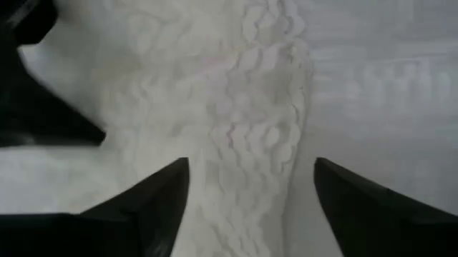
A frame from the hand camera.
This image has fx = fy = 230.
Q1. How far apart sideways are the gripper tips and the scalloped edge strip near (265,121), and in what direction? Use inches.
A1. right 0.5 inches

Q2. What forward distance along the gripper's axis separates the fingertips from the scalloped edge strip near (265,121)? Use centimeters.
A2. approximately 5.1 centimeters

